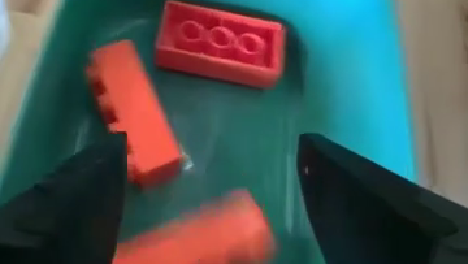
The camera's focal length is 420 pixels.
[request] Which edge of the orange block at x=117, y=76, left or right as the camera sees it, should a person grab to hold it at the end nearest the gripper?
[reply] Right.
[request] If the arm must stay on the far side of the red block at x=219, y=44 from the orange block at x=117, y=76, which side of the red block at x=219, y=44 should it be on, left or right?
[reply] Right.
